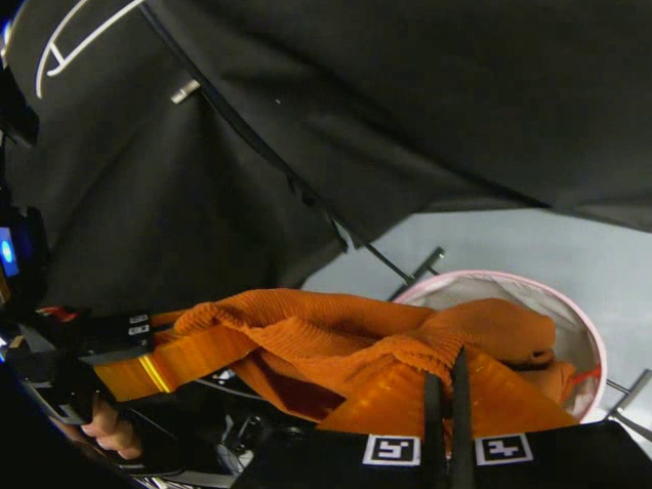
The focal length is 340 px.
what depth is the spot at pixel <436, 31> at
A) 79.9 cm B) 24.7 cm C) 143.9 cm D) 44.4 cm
D
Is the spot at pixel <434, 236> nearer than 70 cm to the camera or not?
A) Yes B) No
B
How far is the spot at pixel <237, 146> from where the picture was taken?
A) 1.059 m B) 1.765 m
A
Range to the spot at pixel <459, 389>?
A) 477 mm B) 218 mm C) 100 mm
C
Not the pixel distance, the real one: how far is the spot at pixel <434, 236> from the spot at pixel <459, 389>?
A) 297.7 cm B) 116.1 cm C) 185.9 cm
B
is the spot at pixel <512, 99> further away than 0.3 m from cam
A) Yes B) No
A
